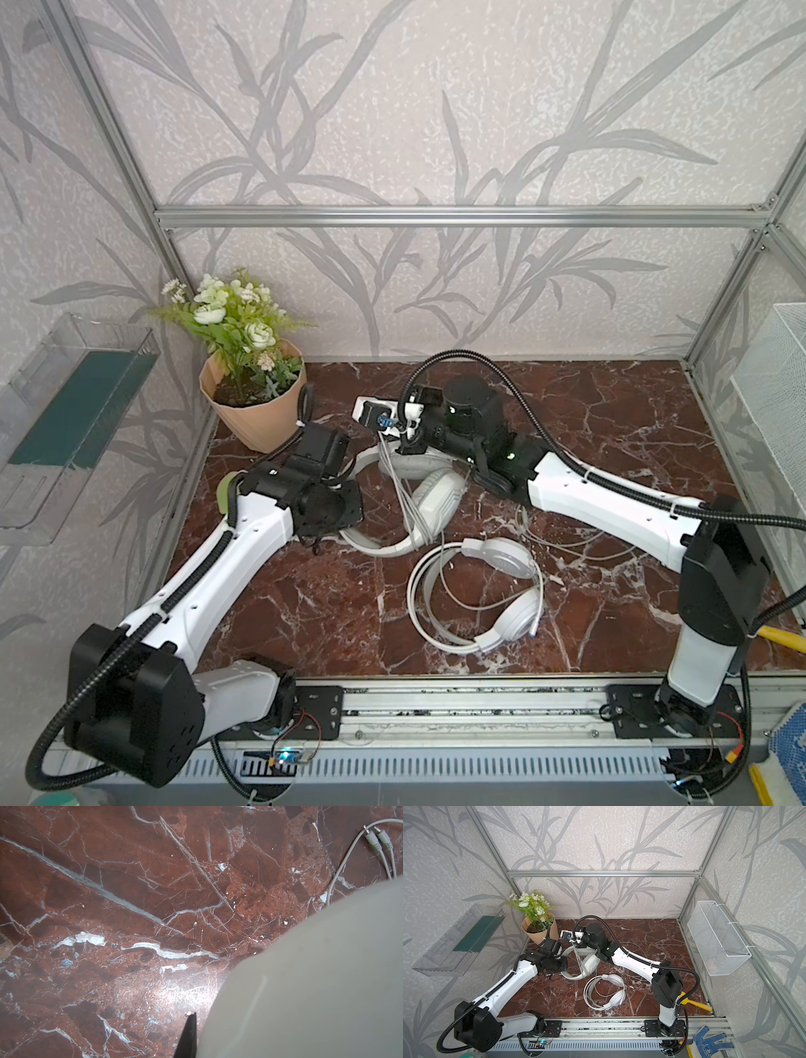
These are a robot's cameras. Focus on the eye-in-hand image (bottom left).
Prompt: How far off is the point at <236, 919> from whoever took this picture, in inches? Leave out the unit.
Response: 8.7

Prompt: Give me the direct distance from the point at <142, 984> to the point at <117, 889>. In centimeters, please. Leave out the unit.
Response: 11.6

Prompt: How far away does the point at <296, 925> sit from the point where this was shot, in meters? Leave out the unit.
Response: 0.241

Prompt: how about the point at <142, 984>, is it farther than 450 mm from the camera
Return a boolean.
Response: False

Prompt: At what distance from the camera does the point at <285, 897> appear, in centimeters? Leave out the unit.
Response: 23.3

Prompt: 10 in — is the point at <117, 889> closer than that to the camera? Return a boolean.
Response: True

